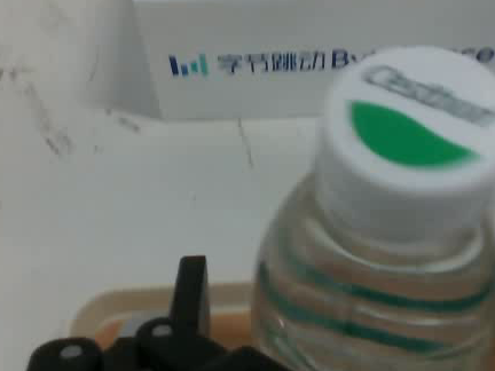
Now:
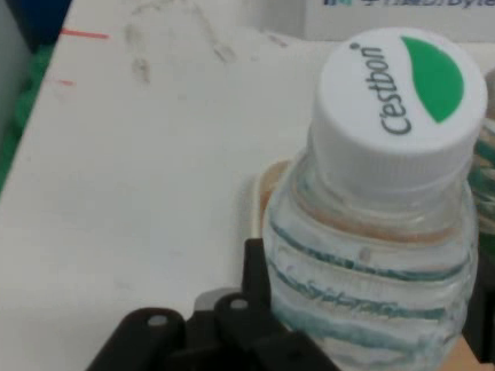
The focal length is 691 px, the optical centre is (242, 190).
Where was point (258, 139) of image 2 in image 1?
[91, 255]
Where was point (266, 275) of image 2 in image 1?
moved
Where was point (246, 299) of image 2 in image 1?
on the gripper
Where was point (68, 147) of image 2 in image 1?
out of view
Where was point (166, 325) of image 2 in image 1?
on the gripper
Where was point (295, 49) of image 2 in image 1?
[150, 133]
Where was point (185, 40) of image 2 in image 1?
[9, 128]
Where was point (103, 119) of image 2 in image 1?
out of view
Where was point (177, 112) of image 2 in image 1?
out of view
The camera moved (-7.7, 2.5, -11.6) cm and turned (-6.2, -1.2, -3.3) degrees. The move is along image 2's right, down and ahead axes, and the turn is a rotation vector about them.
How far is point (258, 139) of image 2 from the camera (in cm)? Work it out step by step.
Same point in image 1: (91, 255)
Lens distortion: small
Without the rotation = (91, 255) rotated by (6.2, 1.2, 3.3) degrees = (105, 172)
Shift in x = 105 - 258 = -153 px
Pixels from centre = 105 - 242 = -137 px
Depth = (focal length * move right - pixels from centre * move ahead) / shift = (691 * (-7.7) - (-137) * (-11.6)) / (-153) = (-5320.7 - 1589.2) / (-153) = -6909.9 / (-153) = 45.2 cm
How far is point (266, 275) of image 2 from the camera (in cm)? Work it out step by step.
Same point in image 1: it moved, so can't triangulate
Estimated depth: about 16.6 cm
